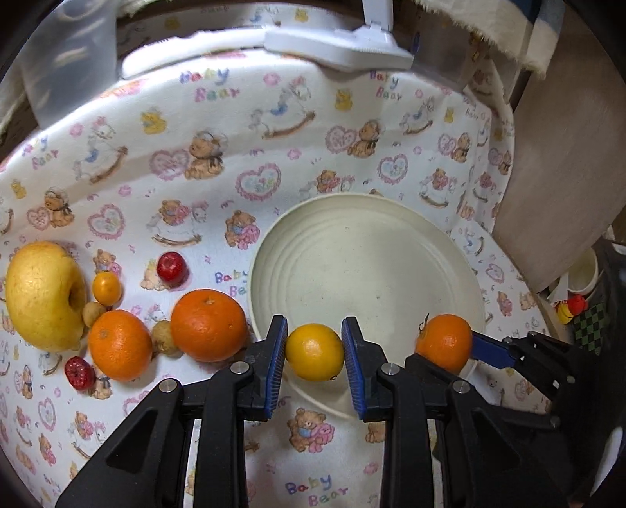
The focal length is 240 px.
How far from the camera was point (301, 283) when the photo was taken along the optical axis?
0.186m

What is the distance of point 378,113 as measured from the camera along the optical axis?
0.166m

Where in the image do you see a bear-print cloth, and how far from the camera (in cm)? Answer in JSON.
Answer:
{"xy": [187, 164], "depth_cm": 14.1}

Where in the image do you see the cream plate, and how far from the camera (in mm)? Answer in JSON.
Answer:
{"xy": [363, 257], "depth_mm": 207}

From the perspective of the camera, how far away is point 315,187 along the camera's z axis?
0.673 ft

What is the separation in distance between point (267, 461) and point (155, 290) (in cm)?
15.6

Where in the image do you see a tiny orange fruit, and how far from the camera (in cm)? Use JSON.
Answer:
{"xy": [106, 288], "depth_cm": 14.0}

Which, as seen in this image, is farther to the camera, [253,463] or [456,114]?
[456,114]

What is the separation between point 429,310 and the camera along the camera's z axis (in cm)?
18.6

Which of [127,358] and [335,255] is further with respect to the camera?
[335,255]

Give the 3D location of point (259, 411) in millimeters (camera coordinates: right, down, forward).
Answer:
(-16, 47, 62)

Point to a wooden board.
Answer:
(559, 156)

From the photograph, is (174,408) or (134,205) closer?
(174,408)

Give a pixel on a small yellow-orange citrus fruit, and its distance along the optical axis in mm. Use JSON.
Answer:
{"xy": [313, 351], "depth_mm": 99}

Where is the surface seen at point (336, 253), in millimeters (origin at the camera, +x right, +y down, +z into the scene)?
(22, -6, 206)

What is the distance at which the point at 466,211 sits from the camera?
0.986ft

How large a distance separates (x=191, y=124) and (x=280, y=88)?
0.200 feet

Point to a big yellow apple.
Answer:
(40, 294)

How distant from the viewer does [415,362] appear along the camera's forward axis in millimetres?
97

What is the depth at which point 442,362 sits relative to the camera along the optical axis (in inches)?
4.97

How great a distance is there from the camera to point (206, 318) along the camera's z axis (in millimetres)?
126

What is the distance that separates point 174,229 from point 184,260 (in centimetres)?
2.6

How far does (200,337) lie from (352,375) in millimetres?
87
